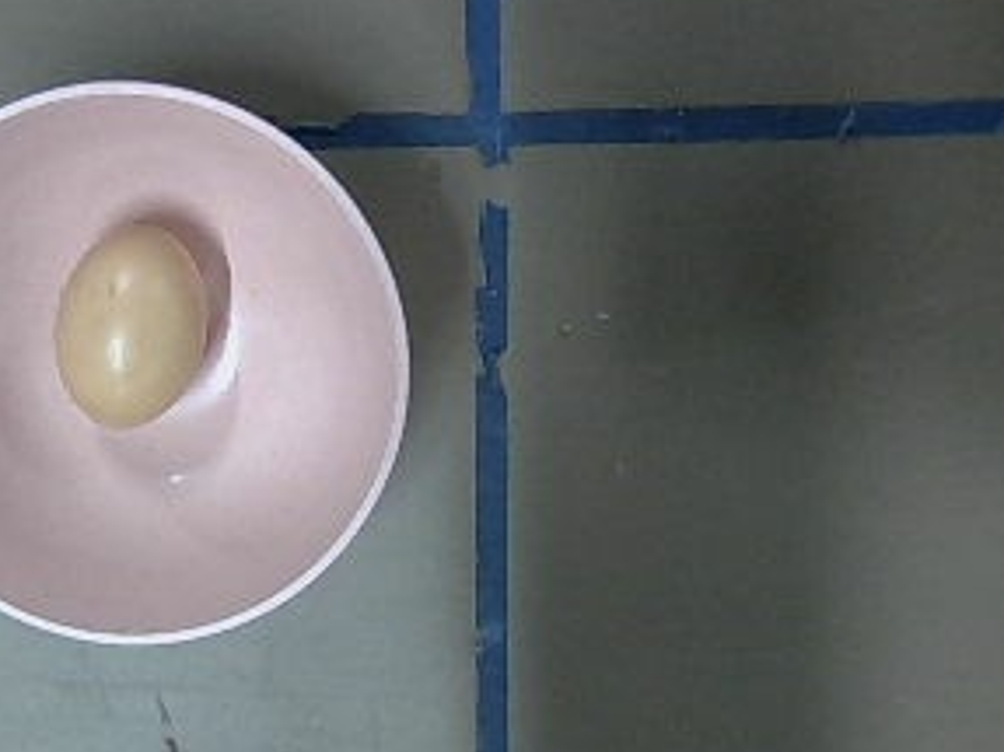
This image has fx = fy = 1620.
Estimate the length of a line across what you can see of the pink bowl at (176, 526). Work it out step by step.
Physical size ≈ 13.8 cm
Edges: (127, 85), (127, 641)
Size in pixels = 641 − 85 = 556 px
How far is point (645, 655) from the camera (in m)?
0.472
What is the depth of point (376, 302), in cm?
42.3
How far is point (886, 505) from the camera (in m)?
0.460
